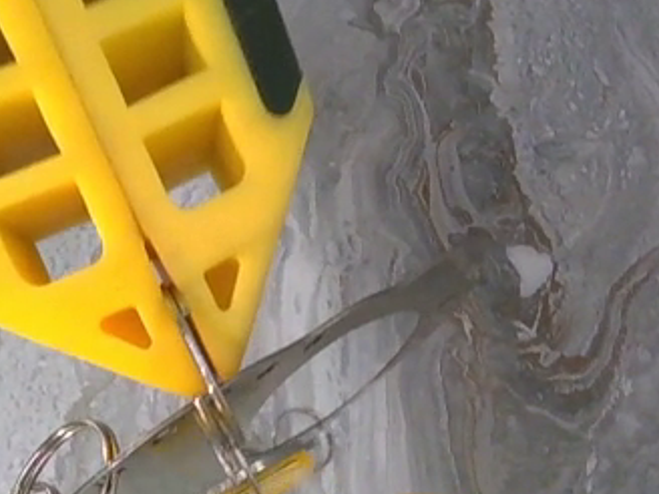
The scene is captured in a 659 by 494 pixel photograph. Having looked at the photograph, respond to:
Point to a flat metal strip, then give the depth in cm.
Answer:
(394, 302), 30.3 cm

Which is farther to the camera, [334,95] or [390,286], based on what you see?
[334,95]

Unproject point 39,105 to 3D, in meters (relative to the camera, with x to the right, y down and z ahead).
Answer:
(-0.033, -0.016, 0.087)

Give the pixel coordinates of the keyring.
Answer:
(224, 418)

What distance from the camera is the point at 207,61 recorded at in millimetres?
93

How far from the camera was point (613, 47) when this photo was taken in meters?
0.37

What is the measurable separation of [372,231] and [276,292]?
4.6 cm

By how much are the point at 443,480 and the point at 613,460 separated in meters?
0.06

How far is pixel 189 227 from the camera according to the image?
9.7 cm

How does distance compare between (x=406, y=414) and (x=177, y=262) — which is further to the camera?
(x=406, y=414)

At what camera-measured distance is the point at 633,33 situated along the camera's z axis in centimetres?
37.1

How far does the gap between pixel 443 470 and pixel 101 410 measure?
12.3 cm

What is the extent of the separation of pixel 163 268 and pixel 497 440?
0.714ft

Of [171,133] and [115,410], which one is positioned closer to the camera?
[171,133]

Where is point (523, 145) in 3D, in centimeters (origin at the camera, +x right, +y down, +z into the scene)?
(8.2, -4.3, 33.9)

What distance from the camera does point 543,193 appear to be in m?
0.33

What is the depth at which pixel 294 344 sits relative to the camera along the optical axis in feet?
0.94

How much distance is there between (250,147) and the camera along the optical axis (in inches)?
3.81

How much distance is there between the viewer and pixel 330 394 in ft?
0.94
